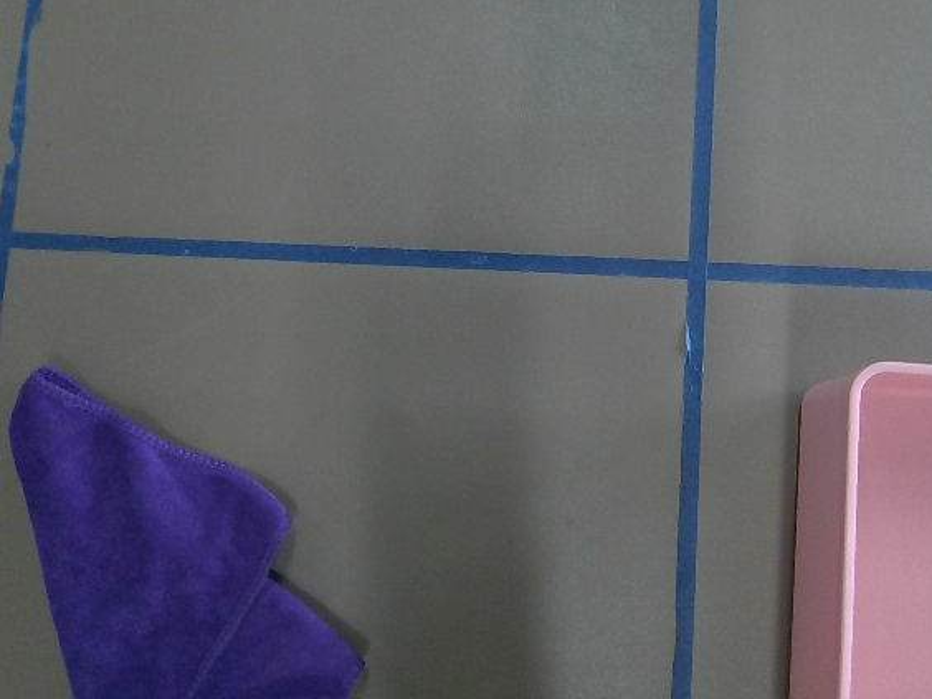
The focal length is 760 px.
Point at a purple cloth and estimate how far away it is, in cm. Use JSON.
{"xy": [159, 537], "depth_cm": 41.2}
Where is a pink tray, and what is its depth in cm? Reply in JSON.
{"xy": [927, 582], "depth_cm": 39.3}
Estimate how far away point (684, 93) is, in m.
0.429
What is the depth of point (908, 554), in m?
0.395
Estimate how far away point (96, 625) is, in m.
0.414
